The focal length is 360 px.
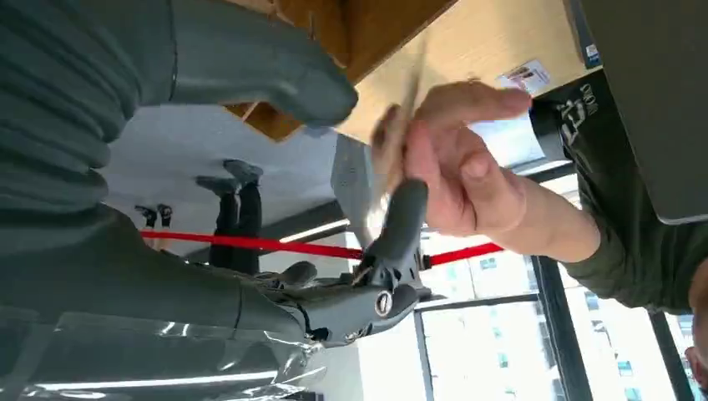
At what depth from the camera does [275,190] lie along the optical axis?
306.8cm

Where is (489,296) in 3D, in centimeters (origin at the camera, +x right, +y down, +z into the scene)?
(127.1, 88.5, 339.2)

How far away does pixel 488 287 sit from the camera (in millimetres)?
3424

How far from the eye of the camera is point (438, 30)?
1.268ft

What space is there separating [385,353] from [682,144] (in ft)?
12.175

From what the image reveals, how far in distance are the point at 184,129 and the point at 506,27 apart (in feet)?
6.253

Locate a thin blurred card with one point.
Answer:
(409, 98)

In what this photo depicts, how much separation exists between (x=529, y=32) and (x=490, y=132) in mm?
2244

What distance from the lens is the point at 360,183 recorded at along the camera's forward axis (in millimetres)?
1399

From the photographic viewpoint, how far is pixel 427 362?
367.0 cm

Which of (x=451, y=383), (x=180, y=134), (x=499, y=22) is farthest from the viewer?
(x=451, y=383)

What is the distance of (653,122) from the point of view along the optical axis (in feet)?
0.616

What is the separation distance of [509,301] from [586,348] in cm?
66.3

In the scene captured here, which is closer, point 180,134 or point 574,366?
point 180,134

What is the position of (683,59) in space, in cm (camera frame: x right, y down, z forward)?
(16.8, -7.3, 18.4)

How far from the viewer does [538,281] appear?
3.024m

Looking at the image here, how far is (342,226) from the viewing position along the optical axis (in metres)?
3.491

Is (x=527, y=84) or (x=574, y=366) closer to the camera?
(x=527, y=84)
